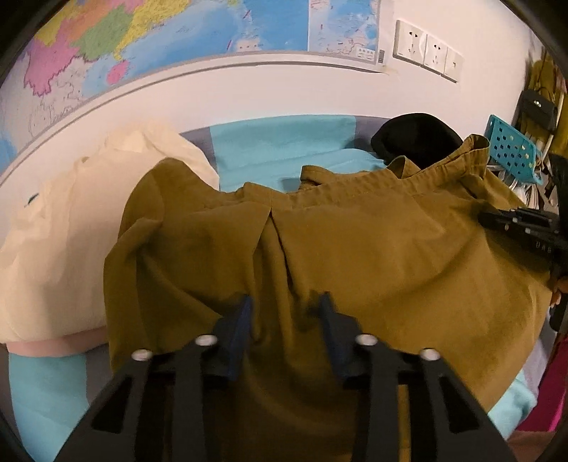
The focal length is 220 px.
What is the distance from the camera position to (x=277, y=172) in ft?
0.88

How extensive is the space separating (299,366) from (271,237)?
7.7 centimetres

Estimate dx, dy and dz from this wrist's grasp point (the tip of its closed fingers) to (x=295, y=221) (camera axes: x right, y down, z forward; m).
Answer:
(0.008, -0.050, 0.014)

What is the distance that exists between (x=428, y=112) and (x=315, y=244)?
0.50m

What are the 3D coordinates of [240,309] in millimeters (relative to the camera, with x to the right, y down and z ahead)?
(-21, 32, 102)

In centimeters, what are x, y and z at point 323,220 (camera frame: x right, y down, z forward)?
(2.6, -1.6, 14.5)

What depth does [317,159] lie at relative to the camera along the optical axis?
0.951 ft

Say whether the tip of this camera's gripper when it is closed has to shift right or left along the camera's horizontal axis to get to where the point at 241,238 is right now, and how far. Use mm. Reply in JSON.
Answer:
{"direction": "left", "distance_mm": 25}

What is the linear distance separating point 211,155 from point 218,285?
0.24 m

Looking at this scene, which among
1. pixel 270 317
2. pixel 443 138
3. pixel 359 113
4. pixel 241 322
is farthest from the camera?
pixel 359 113

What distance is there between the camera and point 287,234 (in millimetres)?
137

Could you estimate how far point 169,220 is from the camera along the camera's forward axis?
13.3 cm

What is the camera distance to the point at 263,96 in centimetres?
27.7

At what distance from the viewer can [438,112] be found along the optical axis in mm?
368

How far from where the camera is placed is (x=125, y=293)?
96 mm

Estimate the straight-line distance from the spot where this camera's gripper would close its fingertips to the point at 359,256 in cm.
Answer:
5.4

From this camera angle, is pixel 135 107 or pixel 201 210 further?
pixel 135 107

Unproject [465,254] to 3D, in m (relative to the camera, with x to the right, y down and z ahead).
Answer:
(0.153, 0.009, 0.138)

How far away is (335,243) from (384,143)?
0.25m

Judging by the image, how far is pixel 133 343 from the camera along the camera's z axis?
0.280 feet

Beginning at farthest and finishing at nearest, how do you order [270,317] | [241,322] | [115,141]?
[115,141]
[270,317]
[241,322]

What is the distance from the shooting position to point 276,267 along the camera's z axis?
12.4cm

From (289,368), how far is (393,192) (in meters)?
0.16

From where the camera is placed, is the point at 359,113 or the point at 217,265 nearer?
the point at 217,265

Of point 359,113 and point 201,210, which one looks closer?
point 201,210

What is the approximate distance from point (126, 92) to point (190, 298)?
301 millimetres

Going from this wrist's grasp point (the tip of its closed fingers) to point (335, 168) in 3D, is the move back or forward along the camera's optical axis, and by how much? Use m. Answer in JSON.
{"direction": "forward", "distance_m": 0.144}
